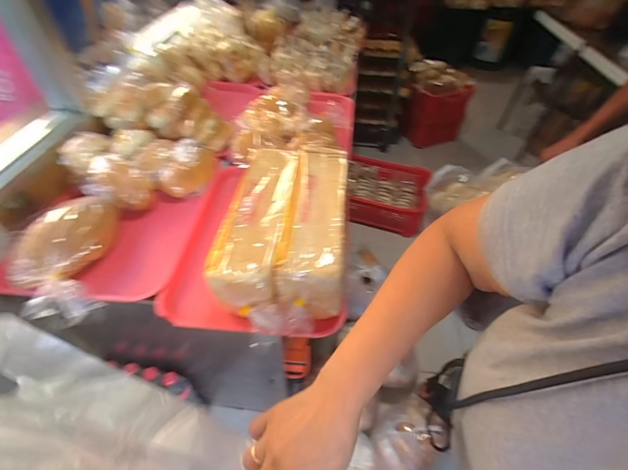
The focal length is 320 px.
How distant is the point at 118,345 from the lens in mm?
793

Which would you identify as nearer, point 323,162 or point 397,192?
point 323,162

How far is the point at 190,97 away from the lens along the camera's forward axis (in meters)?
0.74

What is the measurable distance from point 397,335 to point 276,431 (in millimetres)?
146

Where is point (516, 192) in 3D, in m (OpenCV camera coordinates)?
(0.157, -0.033, 0.248)

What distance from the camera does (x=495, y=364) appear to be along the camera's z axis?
245 mm

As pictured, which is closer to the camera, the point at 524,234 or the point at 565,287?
the point at 565,287

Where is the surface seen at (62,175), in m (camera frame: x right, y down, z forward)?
(-0.515, -0.123, 0.656)

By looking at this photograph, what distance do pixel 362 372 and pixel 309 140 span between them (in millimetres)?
575

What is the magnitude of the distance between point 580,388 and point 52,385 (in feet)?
1.50

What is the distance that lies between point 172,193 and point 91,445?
19.27 inches

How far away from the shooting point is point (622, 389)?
15.9cm

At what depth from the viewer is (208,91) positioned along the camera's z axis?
1012 mm

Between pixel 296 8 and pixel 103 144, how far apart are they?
1.07m

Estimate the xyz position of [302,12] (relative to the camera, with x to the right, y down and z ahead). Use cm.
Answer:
(-4.8, -92.5, 132.4)

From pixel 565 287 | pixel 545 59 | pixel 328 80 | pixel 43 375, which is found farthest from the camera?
pixel 545 59

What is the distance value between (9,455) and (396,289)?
1.196 feet

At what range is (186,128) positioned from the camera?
2.434 ft

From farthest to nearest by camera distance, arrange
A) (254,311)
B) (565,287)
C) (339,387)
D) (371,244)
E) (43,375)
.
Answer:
(371,244)
(254,311)
(43,375)
(339,387)
(565,287)

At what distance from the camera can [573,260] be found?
0.19m

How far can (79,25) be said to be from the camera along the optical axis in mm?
965

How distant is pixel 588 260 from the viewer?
0.593ft
